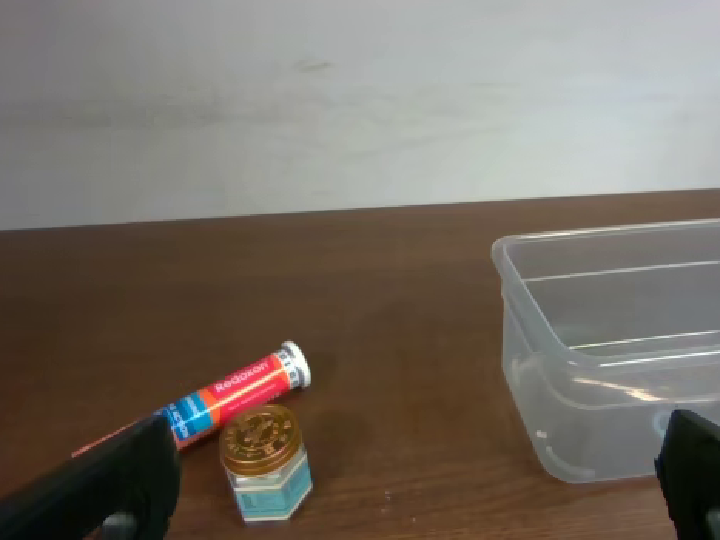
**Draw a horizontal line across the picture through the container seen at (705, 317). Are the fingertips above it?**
No.

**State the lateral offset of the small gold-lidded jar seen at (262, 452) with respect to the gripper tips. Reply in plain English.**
Just about 8 centimeters to the left.

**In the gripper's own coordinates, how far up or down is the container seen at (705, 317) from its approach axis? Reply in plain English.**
It's 13 centimeters down in the gripper's frame.

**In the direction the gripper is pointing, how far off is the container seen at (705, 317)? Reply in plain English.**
26 centimeters more.

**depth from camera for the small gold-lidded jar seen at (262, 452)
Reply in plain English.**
The depth is 24 centimeters.

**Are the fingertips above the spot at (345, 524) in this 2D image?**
Yes.

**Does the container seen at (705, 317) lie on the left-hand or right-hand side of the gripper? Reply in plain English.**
The container seen at (705, 317)? right.

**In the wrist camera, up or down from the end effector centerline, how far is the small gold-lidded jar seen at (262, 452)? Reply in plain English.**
12 centimeters down in the tool frame.

